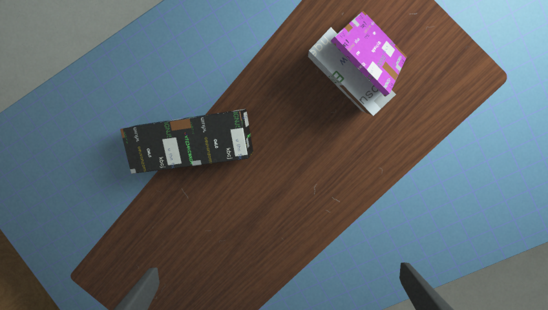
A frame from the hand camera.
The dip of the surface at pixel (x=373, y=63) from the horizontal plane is 57°.
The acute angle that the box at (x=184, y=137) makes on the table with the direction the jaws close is 7°.
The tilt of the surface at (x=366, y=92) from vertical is 90°.
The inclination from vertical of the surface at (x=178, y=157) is 90°.
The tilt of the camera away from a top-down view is 13°.
